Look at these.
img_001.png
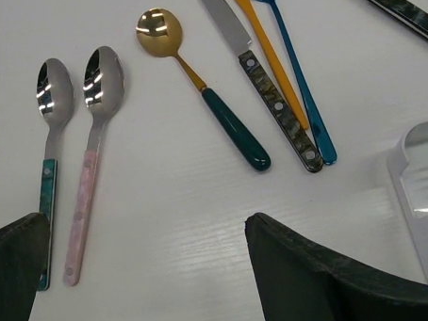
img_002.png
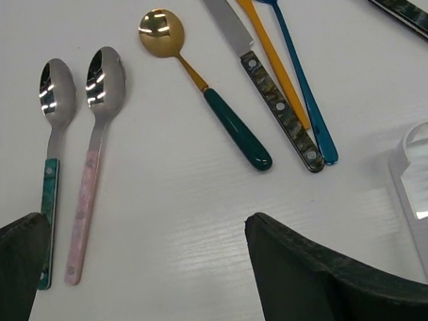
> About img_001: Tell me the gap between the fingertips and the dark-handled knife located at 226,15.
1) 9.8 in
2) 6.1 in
1
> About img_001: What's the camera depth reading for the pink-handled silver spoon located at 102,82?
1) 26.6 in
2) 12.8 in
2
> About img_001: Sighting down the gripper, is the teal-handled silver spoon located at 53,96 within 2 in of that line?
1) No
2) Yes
1
